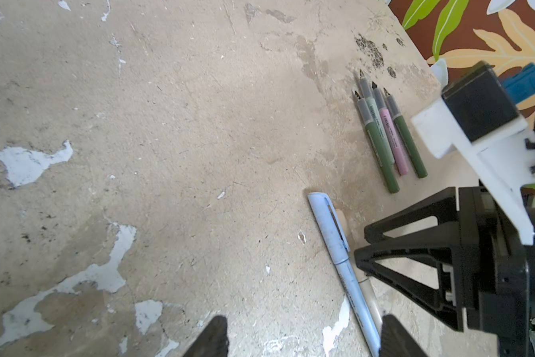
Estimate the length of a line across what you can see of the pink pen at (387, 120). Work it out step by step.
Physical span ≈ 11.7 cm
Edge pixels: (376, 84), (405, 174)
Span in pixels = sqrt((405 - 376)^2 + (174 - 84)^2) = 95 px
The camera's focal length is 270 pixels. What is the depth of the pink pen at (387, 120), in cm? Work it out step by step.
Distance = focal length * physical span / span in pixels = 270 * 11.7 / 95 = 33.3 cm
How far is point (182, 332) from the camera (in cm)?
15.1
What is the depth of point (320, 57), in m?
0.32
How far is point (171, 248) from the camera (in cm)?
16.3
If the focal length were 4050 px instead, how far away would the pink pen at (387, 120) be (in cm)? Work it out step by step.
Distance = focal length * physical span / span in pixels = 4050 * 11.7 / 95 = 498.8 cm
